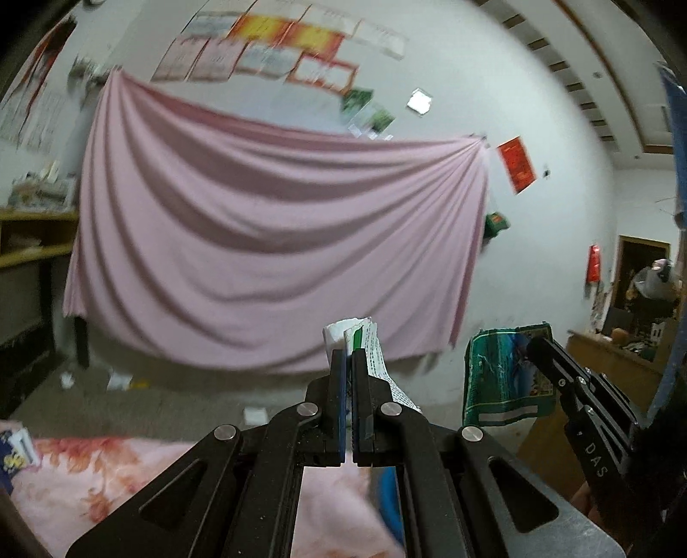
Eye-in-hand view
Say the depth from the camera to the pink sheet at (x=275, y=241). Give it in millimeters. It's 928 mm away.
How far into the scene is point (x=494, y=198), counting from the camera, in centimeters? Its depth is about 126.8 cm.
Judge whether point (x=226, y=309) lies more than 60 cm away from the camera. yes
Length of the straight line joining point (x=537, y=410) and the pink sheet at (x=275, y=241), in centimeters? About 92.3 cm apart.
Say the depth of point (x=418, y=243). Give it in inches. Looks like 43.3 in.
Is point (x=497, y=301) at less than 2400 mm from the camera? yes
